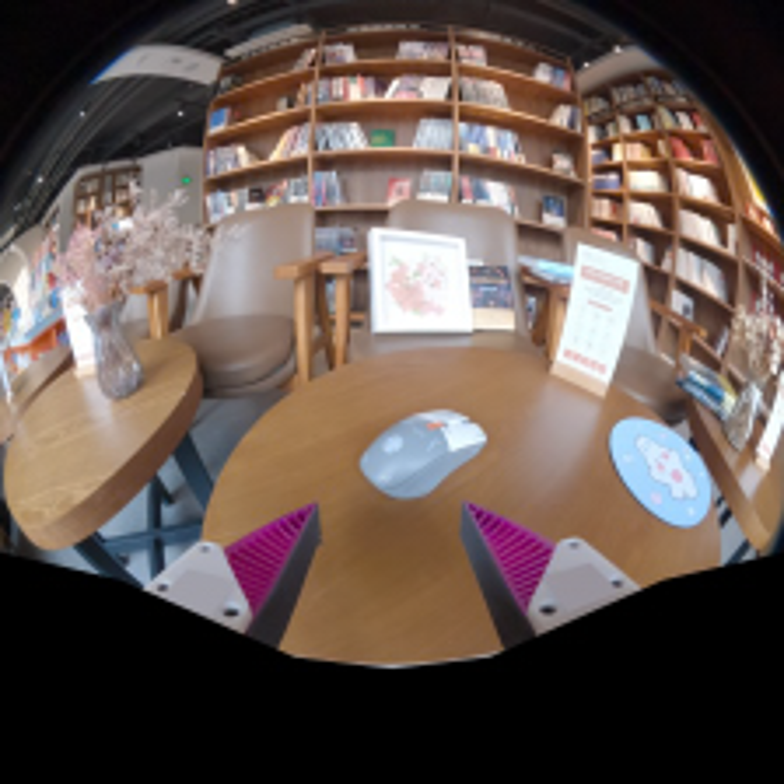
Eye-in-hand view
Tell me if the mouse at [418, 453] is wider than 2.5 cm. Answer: yes
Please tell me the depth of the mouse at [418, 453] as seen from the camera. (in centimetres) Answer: approx. 24.9 cm
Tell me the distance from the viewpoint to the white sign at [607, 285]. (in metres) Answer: approx. 0.342 m
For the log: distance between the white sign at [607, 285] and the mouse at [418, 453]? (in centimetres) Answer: approx. 36.7 cm
